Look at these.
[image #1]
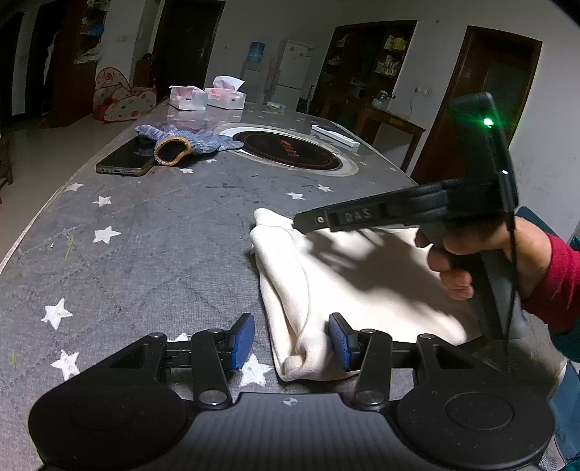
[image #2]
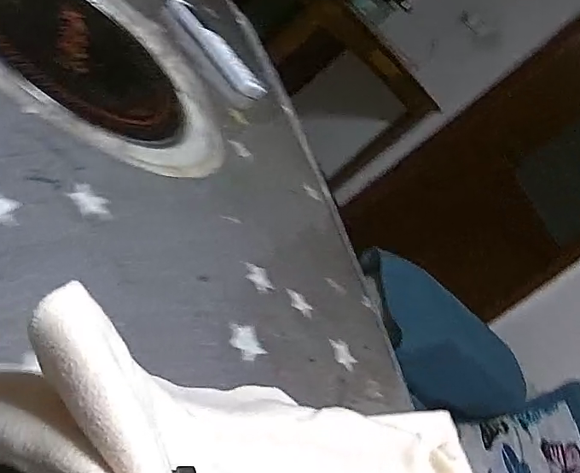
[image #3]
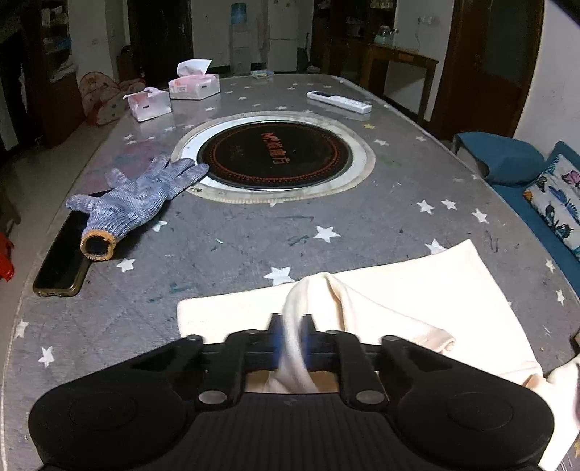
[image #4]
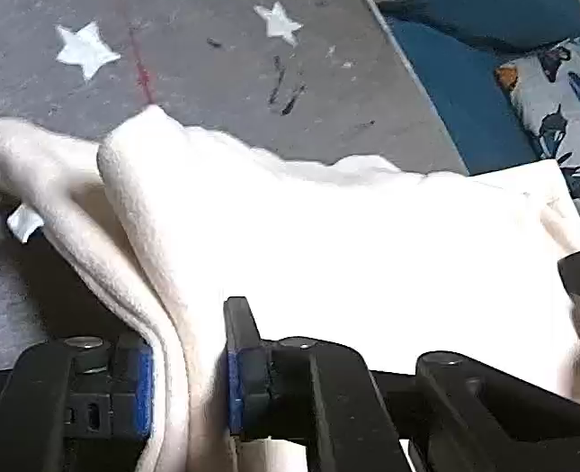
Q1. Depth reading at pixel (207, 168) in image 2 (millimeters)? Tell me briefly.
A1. Estimated at 489 mm.

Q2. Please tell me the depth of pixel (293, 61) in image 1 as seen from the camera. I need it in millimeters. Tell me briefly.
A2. Estimated at 3628 mm.

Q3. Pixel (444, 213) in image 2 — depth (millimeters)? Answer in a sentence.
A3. I'd say 2708 mm.

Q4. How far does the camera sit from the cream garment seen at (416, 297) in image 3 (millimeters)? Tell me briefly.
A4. Approximately 208 mm.

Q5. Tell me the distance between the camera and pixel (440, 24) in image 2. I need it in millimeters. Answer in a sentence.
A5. I'd say 2866 mm.

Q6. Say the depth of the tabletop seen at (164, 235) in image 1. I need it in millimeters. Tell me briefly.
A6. About 218 mm.

